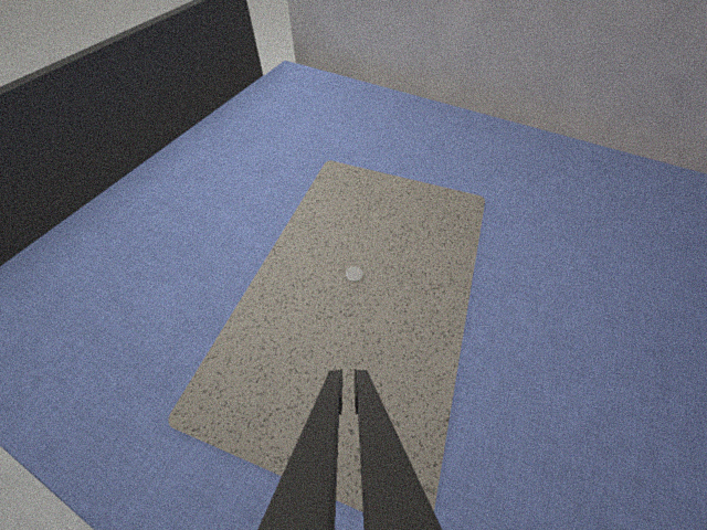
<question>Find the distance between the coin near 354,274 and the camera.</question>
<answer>approximately 40.9 cm</answer>
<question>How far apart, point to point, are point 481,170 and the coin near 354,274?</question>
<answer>approximately 29.9 cm</answer>
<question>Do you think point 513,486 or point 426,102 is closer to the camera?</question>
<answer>point 513,486</answer>
